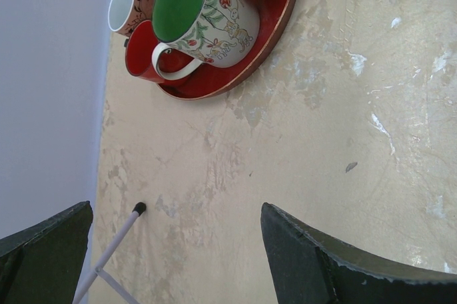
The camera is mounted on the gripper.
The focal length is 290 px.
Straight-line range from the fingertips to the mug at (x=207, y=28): 10 inches.
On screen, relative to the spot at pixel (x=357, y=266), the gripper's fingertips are higher.
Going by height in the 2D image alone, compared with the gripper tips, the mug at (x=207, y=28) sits higher.
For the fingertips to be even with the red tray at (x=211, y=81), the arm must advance 12 inches.
